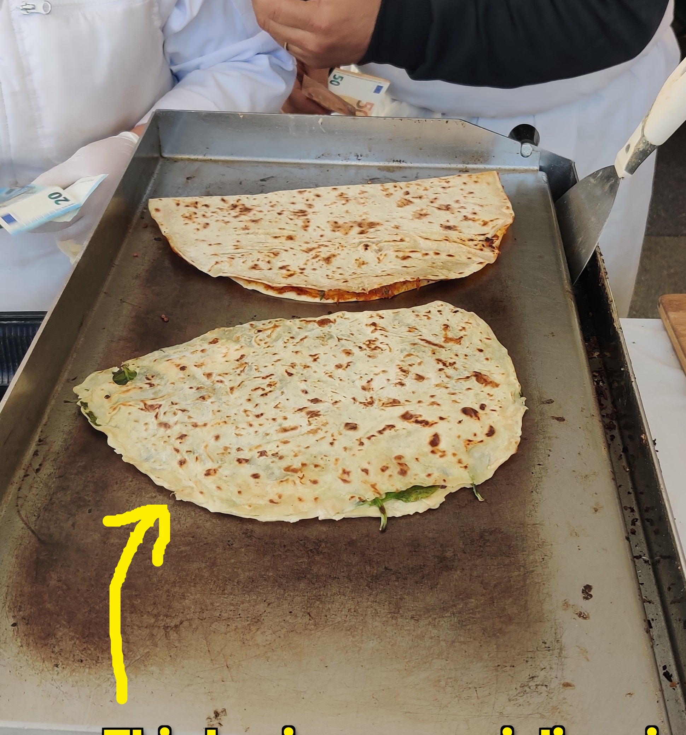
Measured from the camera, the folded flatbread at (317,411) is 85.8 centimetres away.
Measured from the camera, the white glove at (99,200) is 109.4 centimetres away.
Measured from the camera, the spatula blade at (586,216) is 102.3 centimetres away.
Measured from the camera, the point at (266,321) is 95.0 centimetres away.
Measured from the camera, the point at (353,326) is 94.3 centimetres away.
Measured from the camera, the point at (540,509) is 79.1 centimetres away.
